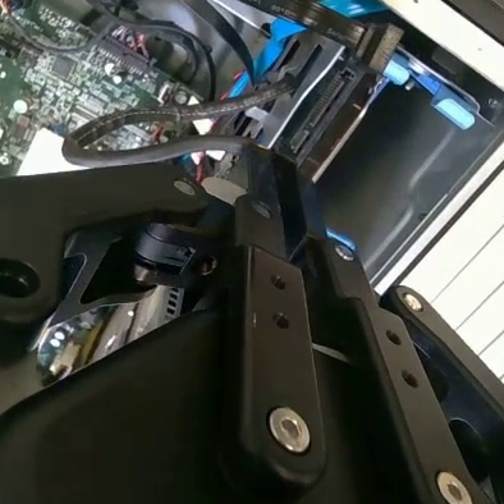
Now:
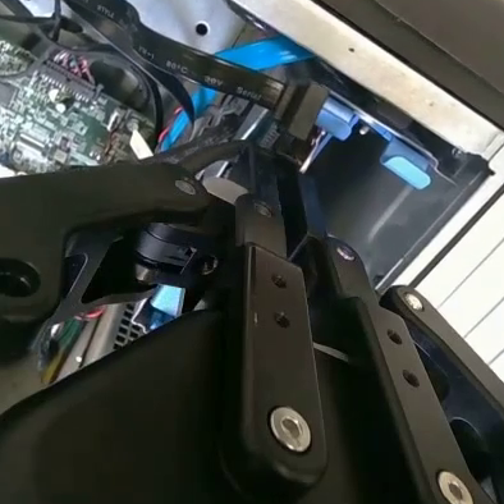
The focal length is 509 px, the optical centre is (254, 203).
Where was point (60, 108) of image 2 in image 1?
[116, 80]
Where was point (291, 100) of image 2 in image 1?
[370, 41]
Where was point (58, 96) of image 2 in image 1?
[113, 70]
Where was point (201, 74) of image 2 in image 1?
[301, 15]
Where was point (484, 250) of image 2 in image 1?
[500, 220]
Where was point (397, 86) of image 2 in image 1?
[452, 33]
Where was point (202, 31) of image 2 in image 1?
out of view
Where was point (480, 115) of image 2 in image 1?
out of view
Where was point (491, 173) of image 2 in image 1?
out of view
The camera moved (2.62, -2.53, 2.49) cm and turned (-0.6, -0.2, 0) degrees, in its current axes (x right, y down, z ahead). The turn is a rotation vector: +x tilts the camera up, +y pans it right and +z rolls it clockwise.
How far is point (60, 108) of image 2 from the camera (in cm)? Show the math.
Match in image 1: (116, 80)
Lens distortion: small
With the camera's turn undone = (116, 80) rotated by (0.6, 0.2, 0) degrees = (118, 74)
Parallax in x = 118 - 60 = 58 px
Pixels from centre = 118 - 254 = -136 px
Depth = (focal length * move right - pixels from centre * move ahead) / parallax = (509 * 2.62 - (-136) * 2.49) / 58 = (1333.58 - (-338.64)) / 58 = 1672.22 / 58 = 28.8 cm
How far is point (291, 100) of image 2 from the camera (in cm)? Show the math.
Match in image 1: (370, 41)
Lens distortion: small
With the camera's turn undone = (370, 41) rotated by (0.6, 0.2, 0) degrees = (372, 35)
Parallax in x = 372 - 291 = 81 px
Pixels from centre = 372 - 254 = 118 px
Depth = (focal length * move right - pixels from centre * move ahead) / parallax = (509 * 2.62 - 118 * 2.49) / 81 = (1333.58 - 293.82) / 81 = 1039.76 / 81 = 12.8 cm
